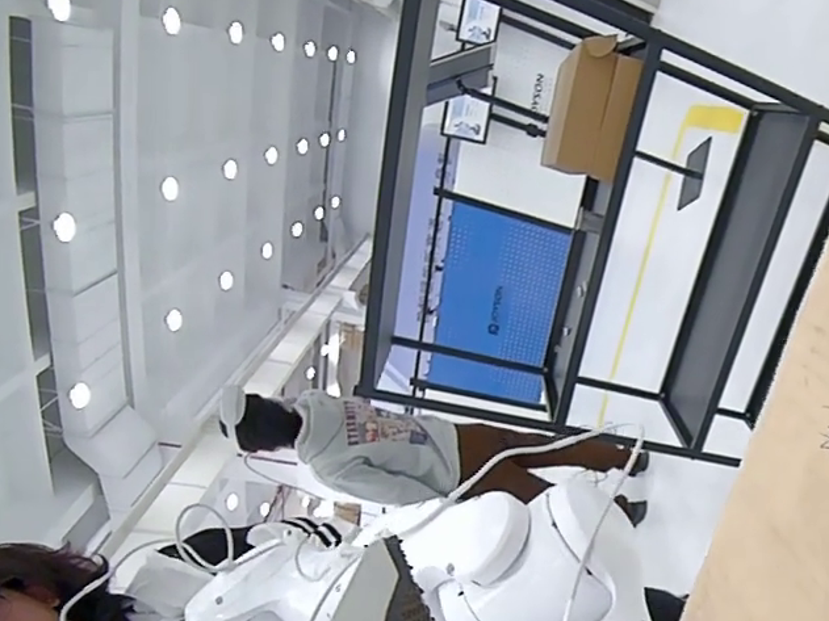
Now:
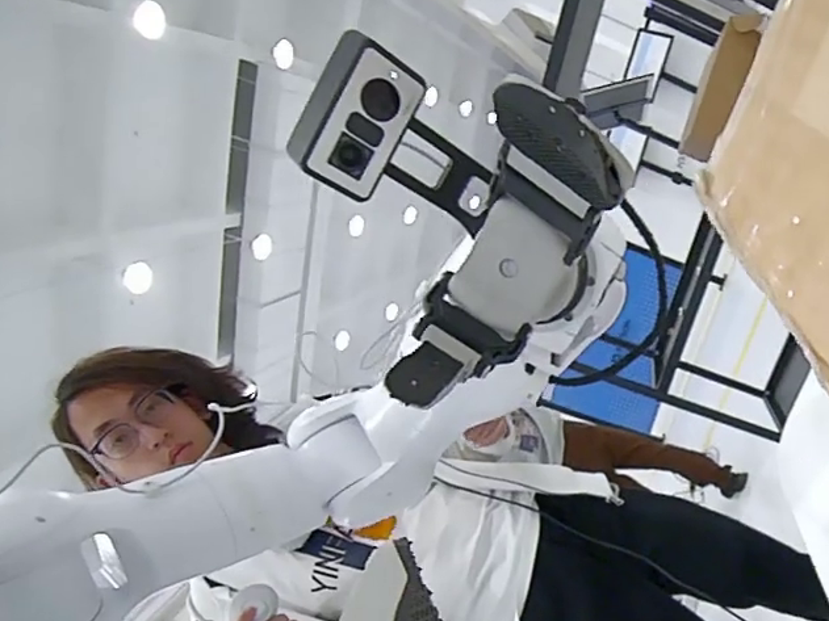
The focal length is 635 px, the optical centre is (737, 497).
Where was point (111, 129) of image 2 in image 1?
out of view
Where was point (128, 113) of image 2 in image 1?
out of view
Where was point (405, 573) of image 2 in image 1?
on the gripper
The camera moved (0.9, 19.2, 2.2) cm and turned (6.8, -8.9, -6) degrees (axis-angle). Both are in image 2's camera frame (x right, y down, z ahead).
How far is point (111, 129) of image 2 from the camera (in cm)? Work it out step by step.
Match in image 1: out of view, so can't triangulate
Depth ≈ 313.9 cm
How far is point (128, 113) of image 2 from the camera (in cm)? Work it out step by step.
Match in image 1: out of view, so can't triangulate
Depth ≈ 318.3 cm
